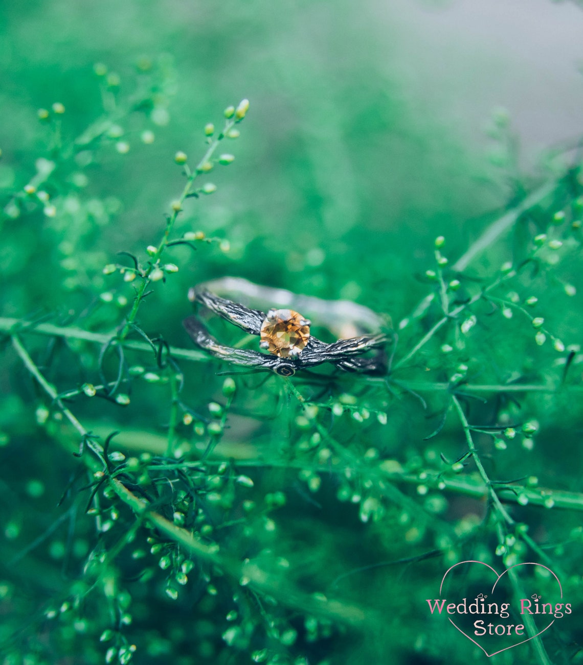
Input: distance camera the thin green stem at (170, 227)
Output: The camera is 5.5 centimeters from the thin green stem at (170, 227).
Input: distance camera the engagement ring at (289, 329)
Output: The camera is 6.2 centimeters from the engagement ring at (289, 329).
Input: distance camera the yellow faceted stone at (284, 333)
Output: The camera is 6.2 centimeters from the yellow faceted stone at (284, 333).
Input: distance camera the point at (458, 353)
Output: The camera is 6.4 centimeters from the point at (458, 353).
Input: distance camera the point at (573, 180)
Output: The camera is 7.1 centimeters from the point at (573, 180).
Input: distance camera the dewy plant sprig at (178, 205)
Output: The camera is 5.3 centimeters from the dewy plant sprig at (178, 205).
